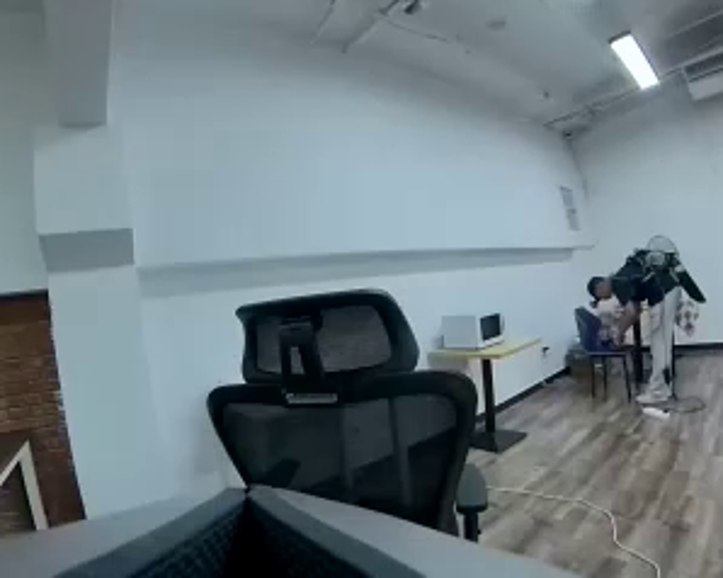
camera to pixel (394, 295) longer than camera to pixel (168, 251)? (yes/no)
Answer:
Yes.
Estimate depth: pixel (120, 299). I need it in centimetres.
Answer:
The camera is 144 centimetres from pixel (120, 299).
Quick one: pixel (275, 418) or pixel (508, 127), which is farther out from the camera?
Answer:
Pixel (508, 127) is the more distant one.
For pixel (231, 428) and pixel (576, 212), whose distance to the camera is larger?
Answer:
Pixel (576, 212) is more distant.
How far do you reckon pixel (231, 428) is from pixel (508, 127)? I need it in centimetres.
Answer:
Straight line: 429 centimetres.
